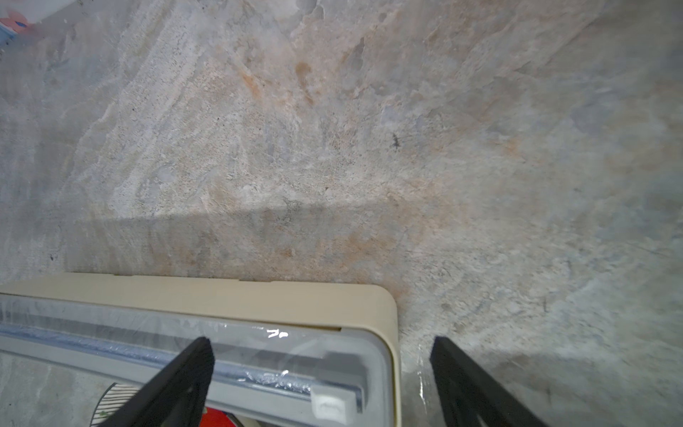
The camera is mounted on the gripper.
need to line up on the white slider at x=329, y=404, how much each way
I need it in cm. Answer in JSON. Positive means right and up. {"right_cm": 0.1, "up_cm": -2.5}
